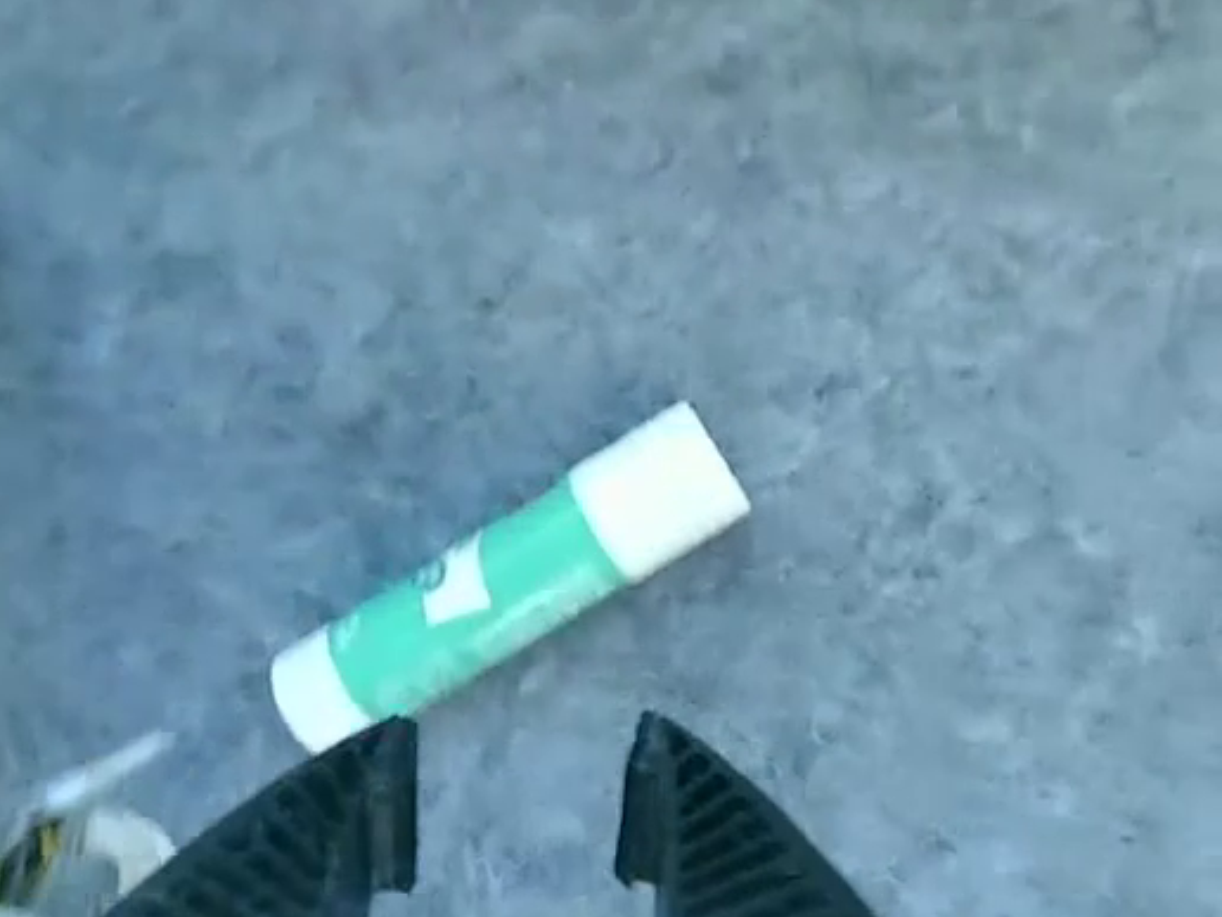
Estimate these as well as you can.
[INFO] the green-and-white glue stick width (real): 2.0 cm
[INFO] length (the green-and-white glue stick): 8.2 cm
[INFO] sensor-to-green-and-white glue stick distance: 16.1 cm
